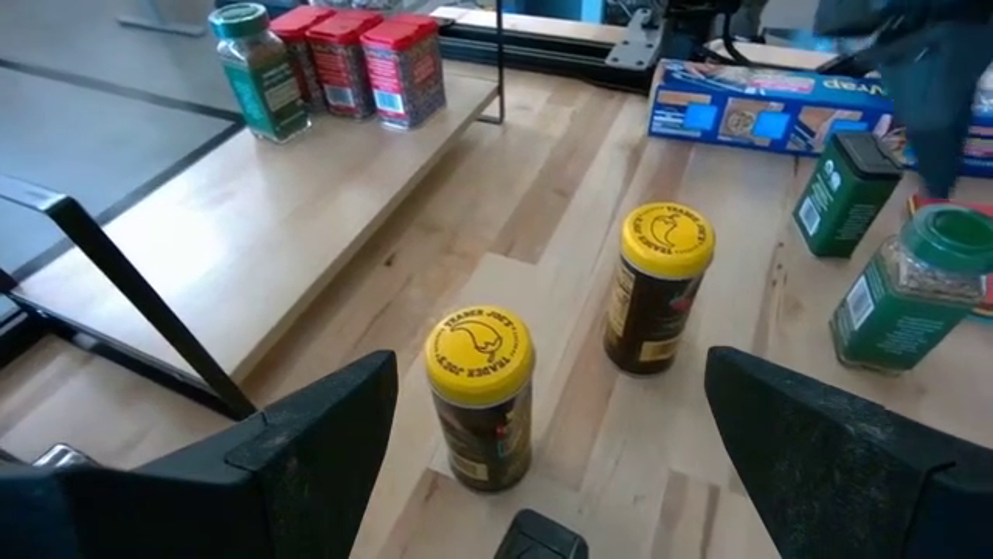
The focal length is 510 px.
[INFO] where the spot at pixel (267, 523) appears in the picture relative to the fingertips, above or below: below
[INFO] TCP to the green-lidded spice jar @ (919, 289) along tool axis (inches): 6.2
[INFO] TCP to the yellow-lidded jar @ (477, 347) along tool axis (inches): 3.9
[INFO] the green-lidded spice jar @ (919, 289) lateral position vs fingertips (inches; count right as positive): 8.6
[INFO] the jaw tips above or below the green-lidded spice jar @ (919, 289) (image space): below
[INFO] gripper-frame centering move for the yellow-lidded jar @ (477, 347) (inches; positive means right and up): [-0.8, -1.7]
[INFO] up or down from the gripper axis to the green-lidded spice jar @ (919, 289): down
